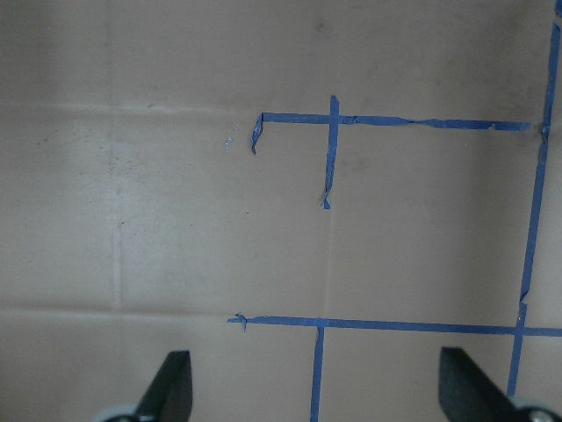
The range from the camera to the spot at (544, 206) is 47 centimeters.
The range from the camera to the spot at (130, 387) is 51 centimeters.
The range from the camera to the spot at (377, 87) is 46 centimeters.
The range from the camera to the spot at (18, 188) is 48 centimeters.
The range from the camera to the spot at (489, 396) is 11 centimeters.
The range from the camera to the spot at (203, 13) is 45 centimeters.
